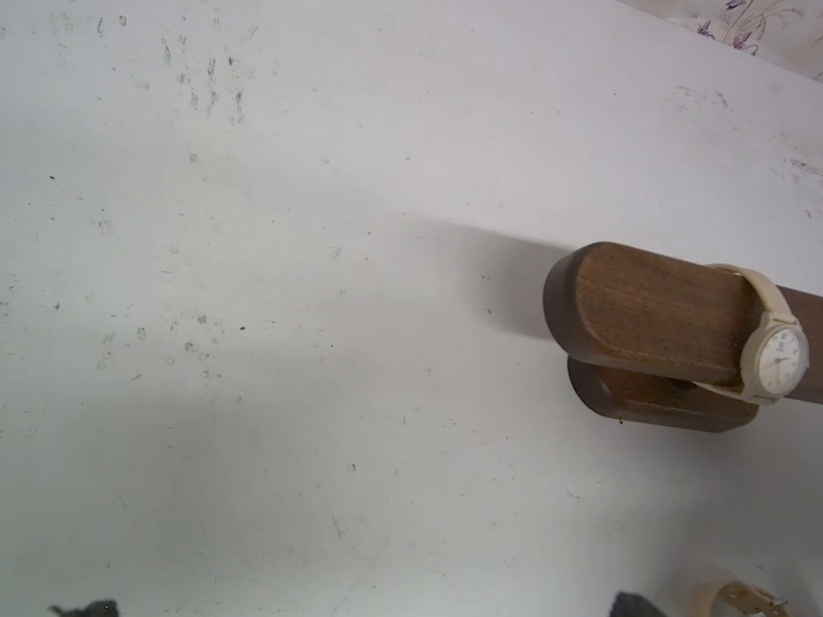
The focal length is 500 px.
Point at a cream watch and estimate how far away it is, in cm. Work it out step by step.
Position in the image: (777, 347)
Endpoints: (749, 402), (766, 277)
Size in pixels = sqrt((766 - 749)^2 + (402 - 277)^2) = 126 px
Real size: about 5.6 cm
Depth = focal length * real size / size in pixels = 500 * 5.6 / 126 = 22.2 cm
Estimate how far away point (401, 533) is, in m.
0.228
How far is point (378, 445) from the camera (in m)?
0.241
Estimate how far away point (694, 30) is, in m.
0.570
